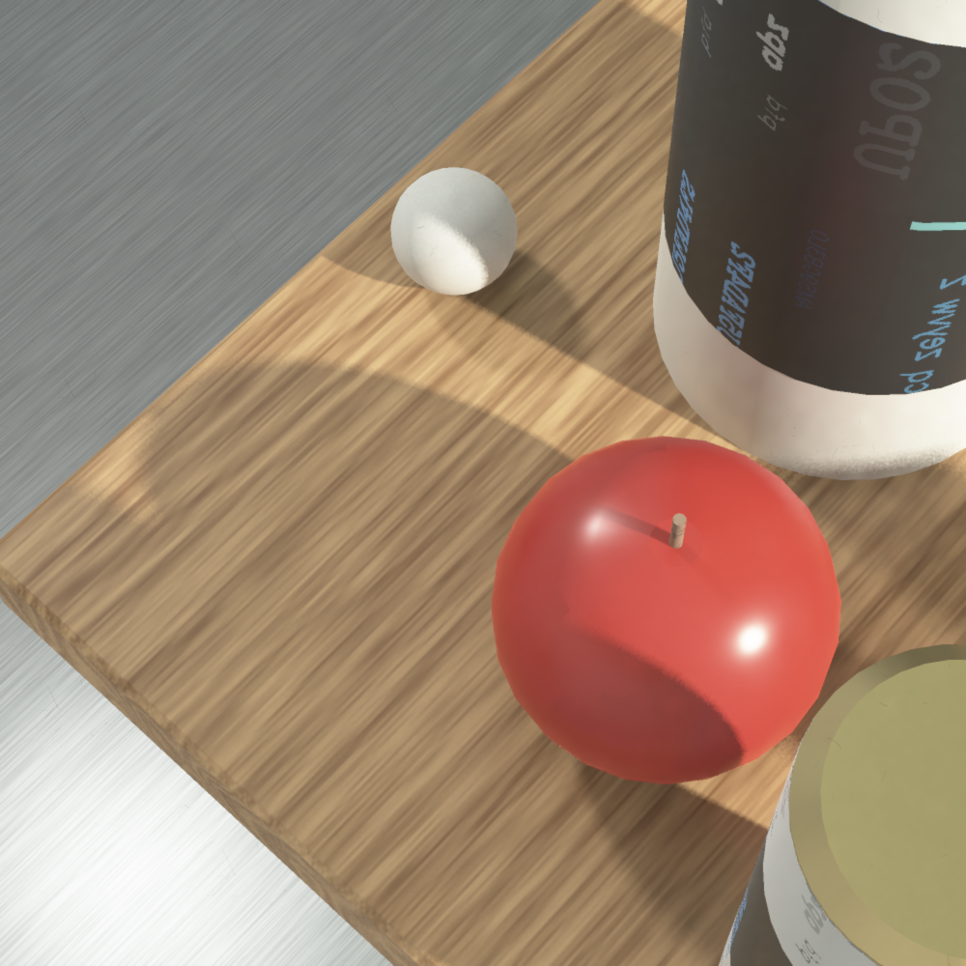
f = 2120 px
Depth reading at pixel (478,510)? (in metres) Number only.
0.47
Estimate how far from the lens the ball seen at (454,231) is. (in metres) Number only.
0.47
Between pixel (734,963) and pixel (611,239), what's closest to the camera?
pixel (734,963)
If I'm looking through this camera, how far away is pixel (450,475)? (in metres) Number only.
0.48
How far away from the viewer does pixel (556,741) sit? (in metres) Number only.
0.42
